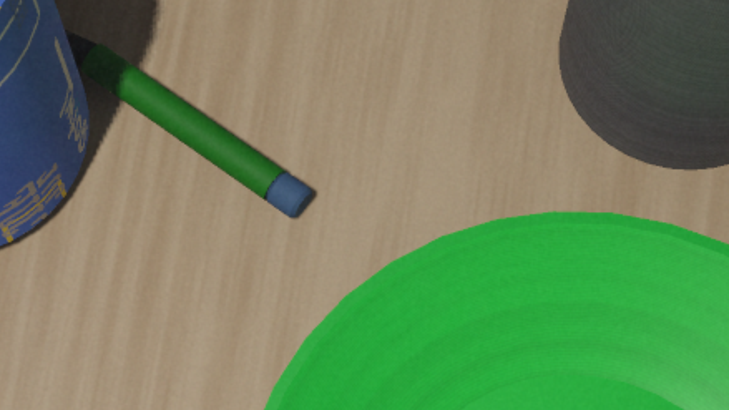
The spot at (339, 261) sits 45 cm from the camera.
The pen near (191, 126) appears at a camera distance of 46 cm.
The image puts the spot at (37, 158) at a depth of 42 cm.
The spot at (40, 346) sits 44 cm from the camera.
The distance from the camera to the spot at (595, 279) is 43 cm.
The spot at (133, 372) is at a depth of 44 cm.
